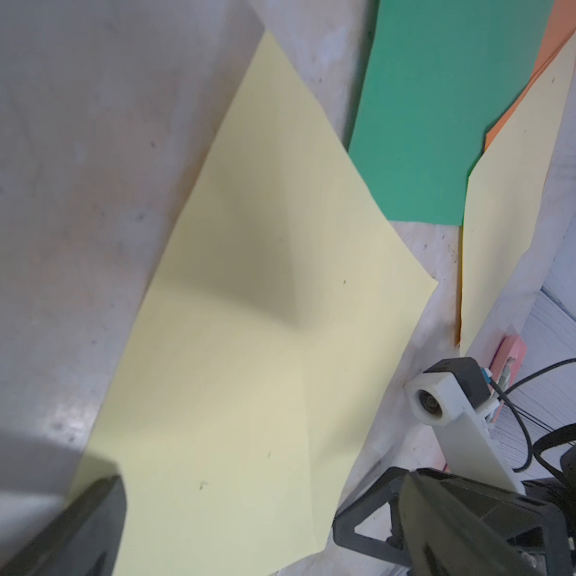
**According to the camera on the gripper, do we move up or down to point at the top green sheet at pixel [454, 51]?**
up

**Along the approach direction, how far must the gripper still advance to reach the yellow paper at pixel [288, 294], in cm?**
3.8

**Is the yellow paper at pixel [288, 294] right of the gripper or left of it?**
right

**To aim at the yellow paper at pixel [288, 294], must I shift up or down in what my camera sees?**
up

**Tell me if the top green sheet is further right than the fingers.**
Yes.

**Tool tip moves 16cm along its heading. Still short of the top green sheet afterwards?**
No.

